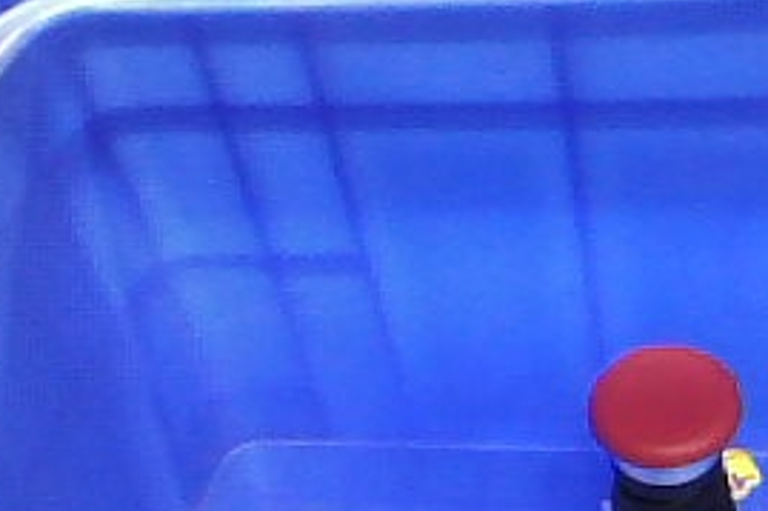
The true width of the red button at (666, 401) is 1.4 inches.
